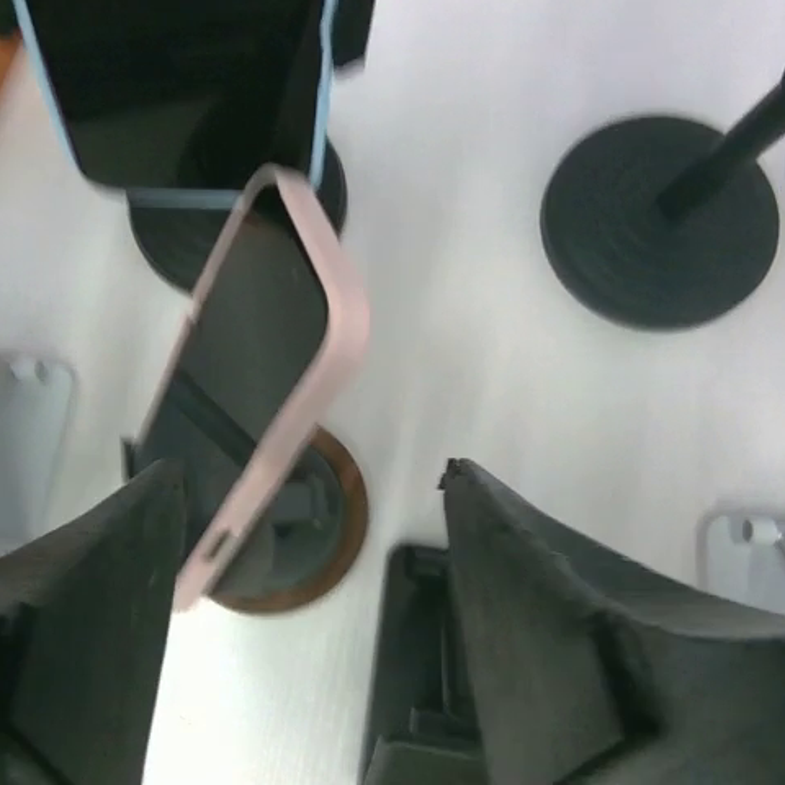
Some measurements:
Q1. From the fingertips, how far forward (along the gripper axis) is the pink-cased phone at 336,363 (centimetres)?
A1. 3.3

